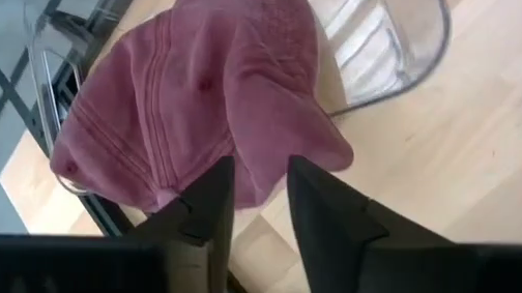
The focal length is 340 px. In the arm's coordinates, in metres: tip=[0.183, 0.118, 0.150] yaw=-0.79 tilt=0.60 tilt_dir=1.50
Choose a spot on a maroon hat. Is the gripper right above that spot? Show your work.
Maroon hat: pixel (198, 89)
Spot straight below the gripper: (283, 164)
Error right in the image ≈ -0.049 m
Error up in the image ≈ 0.039 m
Image right, in the arm's axes = (cos(yaw), sin(yaw)) = (cos(-0.79), sin(-0.79)) = (0.704, -0.710)
Image up, in the arm's axes = (-sin(yaw), cos(yaw)) = (0.710, 0.704)
Move = error right * image right + error up * image up = -0.049 * (0.704, -0.710) + 0.039 * (0.710, 0.704) = (-0.007, 0.062) m
Goal = tip + move = (0.183, 0.118) + (-0.007, 0.062) = (0.176, 0.180) m
Distance to move = sqrt((-0.007)^2 + 0.062^2) = 0.062 m
Lined up (within 0.02 m)? 0.062 >= 0.02, so no
